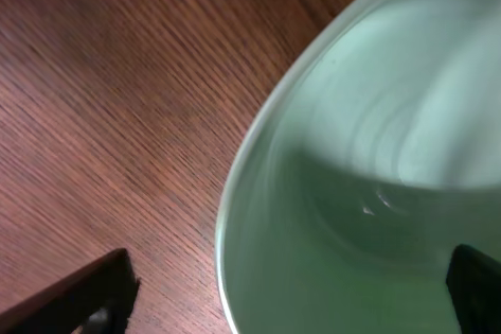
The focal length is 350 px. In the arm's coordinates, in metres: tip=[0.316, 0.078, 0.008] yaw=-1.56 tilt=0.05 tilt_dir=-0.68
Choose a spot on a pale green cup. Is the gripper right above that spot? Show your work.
Pale green cup: pixel (439, 139)
Going straight down, the gripper lands at: (291, 238)
Error right in the picture ≈ 0.044 m
Error up in the picture ≈ 0.030 m
Picture right, in the arm's axes = (cos(yaw), sin(yaw)) = (cos(-1.56), sin(-1.56)) = (0.011, -1.000)
Picture up, in the arm's axes = (-sin(yaw), cos(yaw)) = (1.000, 0.011)
Move = error right * picture right + error up * picture up = 0.044 * (0.011, -1.000) + 0.030 * (1.000, 0.011) = (0.030, -0.044) m
Target = tip + move = (0.316, 0.078) + (0.030, -0.044) = (0.346, 0.034) m
Length of the move = sqrt(0.030^2 + (-0.044)^2) = 0.053 m
Lined up (within 0.02 m)? 0.053 >= 0.02, so no
